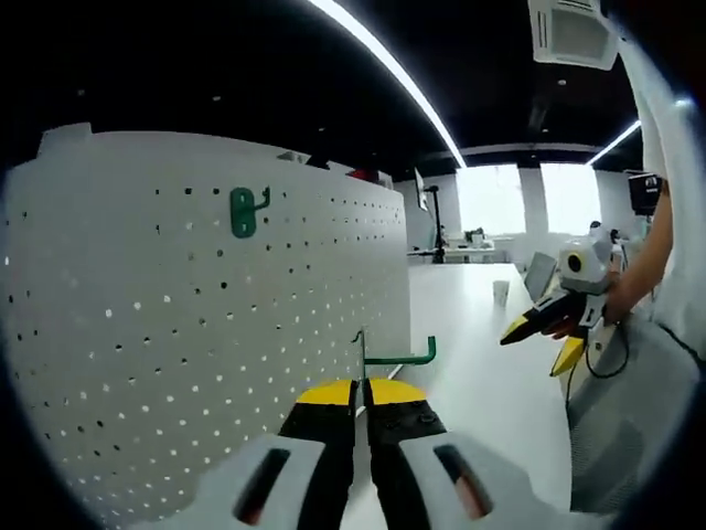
From the look of it, the point at column 555, row 253 is 3.94 m from the camera.
Relative to the camera, the pegboard at column 199, row 331 sits at a depth of 0.15 m.
Taking depth into account, the pegboard at column 199, row 331 and the point at column 482, row 345 are 0.59 m apart.
From the camera's viewpoint, the closer of the point at column 482, row 345 and the point at column 511, row 198 is the point at column 482, row 345.
